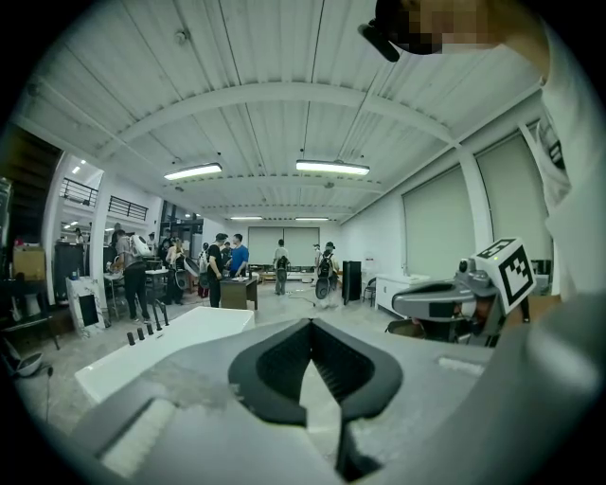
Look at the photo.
For the point at 401,212 and the point at 204,328, whose distance to the camera is larger?

The point at 401,212

For the point at 187,283 and the point at 218,131, whose distance to the camera is larger?

The point at 187,283

For the point at 286,126 and the point at 193,206, whose distance to the camera is larger?

The point at 193,206

how about the point at 187,144, is it farther than 0.7 m from the camera
Return a boolean.

True

